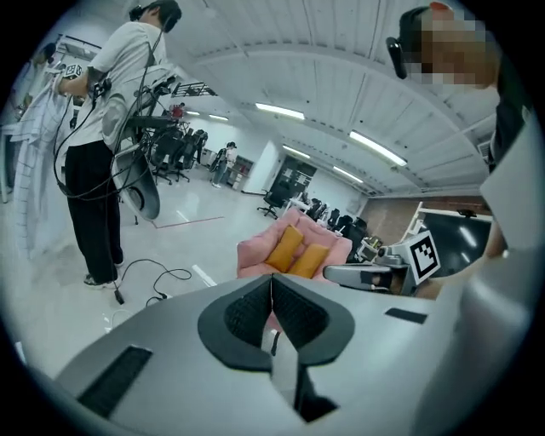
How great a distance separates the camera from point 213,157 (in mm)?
4301

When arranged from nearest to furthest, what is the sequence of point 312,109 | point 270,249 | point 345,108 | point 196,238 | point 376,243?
point 270,249 → point 196,238 → point 345,108 → point 312,109 → point 376,243

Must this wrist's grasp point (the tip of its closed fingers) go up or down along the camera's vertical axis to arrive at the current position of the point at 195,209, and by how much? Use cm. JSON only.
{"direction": "up", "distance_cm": 12.4}

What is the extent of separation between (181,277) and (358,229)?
7.475ft

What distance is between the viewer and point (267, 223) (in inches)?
119.00

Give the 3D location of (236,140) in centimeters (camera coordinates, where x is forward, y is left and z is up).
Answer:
(419.4, 124.8, 266.4)

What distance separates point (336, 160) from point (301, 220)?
166.12 inches

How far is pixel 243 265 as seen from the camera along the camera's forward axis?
0.698m

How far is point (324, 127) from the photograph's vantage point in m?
2.615

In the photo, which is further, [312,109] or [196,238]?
[312,109]

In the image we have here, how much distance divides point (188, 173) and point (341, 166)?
504.2cm

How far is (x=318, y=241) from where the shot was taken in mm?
971

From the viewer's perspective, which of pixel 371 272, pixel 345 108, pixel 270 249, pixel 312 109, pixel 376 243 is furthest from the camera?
pixel 376 243

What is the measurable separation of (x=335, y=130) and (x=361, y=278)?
11.330ft

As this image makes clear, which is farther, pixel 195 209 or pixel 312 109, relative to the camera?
pixel 312 109

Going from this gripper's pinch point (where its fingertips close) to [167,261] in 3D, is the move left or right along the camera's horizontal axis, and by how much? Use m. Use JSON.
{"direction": "left", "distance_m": 0.902}

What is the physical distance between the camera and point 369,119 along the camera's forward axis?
5.377ft

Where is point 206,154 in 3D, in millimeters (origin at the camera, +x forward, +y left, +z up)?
(4315, 2438, 2235)

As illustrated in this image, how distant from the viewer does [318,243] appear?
96.8 cm

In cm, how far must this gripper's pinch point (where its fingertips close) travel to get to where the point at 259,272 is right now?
69.6

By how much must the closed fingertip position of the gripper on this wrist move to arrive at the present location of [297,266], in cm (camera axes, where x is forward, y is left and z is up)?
(74.2, -18.2, -32.1)

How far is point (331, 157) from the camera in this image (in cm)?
417.5

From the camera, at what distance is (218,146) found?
430.3 centimetres

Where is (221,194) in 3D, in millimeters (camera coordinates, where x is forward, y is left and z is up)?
(3398, 1356, 519)

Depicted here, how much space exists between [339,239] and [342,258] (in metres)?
0.173

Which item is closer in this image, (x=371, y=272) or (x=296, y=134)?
(x=371, y=272)

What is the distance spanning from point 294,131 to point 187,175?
3.567 metres
